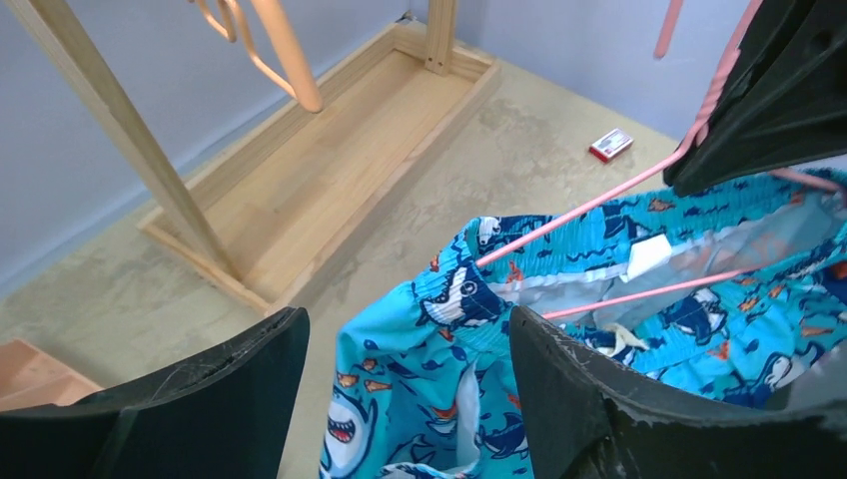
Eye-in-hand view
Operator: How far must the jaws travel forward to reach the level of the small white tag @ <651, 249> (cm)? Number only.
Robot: 11.3
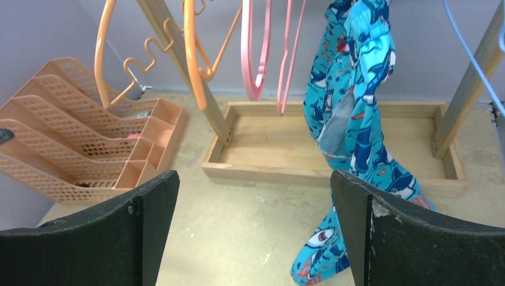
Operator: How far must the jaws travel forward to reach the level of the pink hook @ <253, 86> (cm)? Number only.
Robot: 12.4
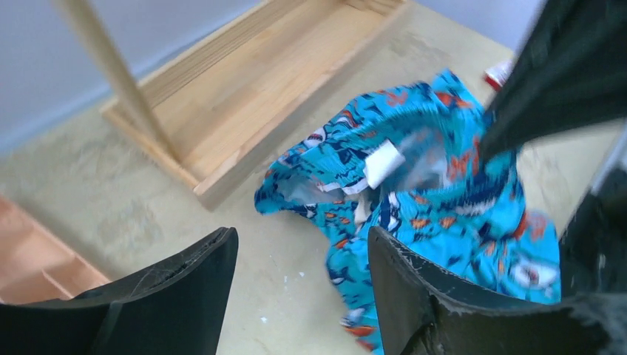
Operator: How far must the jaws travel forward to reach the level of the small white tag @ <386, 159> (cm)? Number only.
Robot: 8.3
